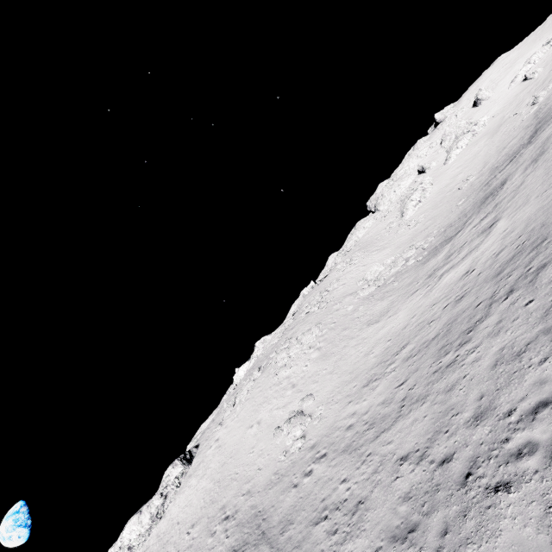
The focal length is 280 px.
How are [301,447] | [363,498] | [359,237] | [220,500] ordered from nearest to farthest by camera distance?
[363,498] → [301,447] → [220,500] → [359,237]

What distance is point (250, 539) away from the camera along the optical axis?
14.5 metres

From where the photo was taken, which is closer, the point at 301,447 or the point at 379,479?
the point at 379,479

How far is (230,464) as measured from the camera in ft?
79.7

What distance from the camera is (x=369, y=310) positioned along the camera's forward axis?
88.7 ft

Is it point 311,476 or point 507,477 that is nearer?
point 507,477

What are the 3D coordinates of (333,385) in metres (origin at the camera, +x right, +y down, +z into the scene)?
(4.43, 8.49, 21.30)

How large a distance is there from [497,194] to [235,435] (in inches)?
1337

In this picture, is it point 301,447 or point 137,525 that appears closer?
point 301,447

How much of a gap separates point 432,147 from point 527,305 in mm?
68143

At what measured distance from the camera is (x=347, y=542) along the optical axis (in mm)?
9266

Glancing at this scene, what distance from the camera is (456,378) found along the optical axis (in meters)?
10.9

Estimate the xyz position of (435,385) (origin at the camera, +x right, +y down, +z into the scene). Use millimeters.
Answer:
(6748, 4663, 11703)

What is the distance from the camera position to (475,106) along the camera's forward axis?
194 feet

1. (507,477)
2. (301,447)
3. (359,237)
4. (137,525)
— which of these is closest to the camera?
(507,477)

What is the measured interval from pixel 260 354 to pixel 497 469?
4314cm

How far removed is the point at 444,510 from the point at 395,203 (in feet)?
197

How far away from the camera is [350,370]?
21.2 m

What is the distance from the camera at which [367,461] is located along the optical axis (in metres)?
11.7

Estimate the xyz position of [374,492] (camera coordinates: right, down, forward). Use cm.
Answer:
(358, 782, 999)

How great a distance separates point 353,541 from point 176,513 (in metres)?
24.9

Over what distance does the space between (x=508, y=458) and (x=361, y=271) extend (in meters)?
34.7

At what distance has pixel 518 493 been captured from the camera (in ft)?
19.8
